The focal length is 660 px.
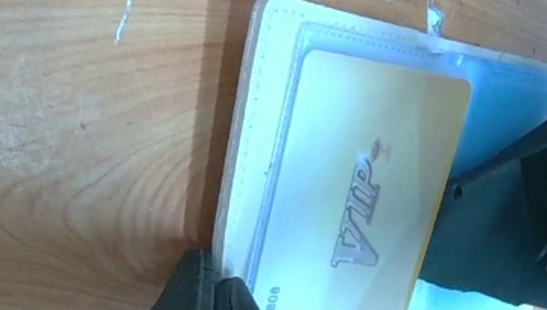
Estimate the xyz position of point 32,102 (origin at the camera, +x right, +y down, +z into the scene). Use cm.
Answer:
(-4.4, -0.9, 11.8)

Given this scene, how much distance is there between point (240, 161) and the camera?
0.145 metres

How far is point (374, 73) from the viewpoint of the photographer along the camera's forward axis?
0.162 meters

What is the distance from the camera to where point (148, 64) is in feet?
0.433

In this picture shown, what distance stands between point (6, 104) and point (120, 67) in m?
0.024

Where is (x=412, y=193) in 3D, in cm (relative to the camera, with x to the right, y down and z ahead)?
(3.7, 1.1, 17.9)

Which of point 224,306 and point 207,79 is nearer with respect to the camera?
point 224,306

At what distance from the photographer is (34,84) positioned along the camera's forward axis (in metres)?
0.117

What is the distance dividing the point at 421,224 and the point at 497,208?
0.021m

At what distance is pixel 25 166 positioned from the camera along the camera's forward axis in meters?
0.119

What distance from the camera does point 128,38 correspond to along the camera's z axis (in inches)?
5.05

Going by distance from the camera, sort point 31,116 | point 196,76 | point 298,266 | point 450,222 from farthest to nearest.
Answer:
point 450,222
point 298,266
point 196,76
point 31,116

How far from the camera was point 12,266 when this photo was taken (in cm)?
12.0

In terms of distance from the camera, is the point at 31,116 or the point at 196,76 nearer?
the point at 31,116

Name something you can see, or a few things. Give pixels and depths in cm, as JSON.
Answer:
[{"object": "yellow credit card", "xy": [359, 208], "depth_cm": 16.8}]

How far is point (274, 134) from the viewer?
0.148 meters

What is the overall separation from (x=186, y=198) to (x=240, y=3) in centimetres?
4.4
